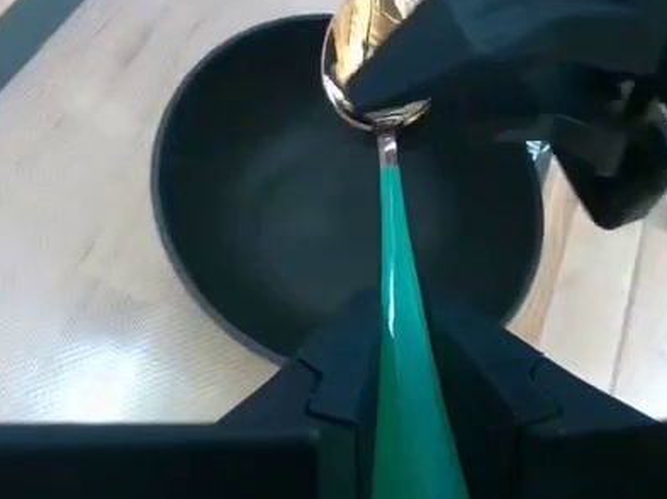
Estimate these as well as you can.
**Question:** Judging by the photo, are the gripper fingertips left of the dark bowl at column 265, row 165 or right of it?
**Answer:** right

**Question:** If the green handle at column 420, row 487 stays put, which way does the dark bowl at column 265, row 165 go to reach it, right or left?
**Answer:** right

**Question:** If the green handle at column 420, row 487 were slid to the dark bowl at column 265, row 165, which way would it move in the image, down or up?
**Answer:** up

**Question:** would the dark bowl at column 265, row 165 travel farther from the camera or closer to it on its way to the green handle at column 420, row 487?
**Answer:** closer

